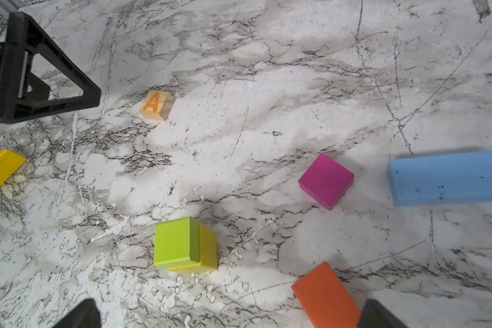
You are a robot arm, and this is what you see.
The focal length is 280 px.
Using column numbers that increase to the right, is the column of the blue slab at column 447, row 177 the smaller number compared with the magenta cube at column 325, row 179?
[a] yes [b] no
b
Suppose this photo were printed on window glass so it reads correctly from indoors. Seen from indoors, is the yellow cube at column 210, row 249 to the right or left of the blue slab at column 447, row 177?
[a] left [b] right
a
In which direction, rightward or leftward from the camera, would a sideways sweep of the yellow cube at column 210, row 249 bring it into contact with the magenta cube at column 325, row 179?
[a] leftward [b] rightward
b
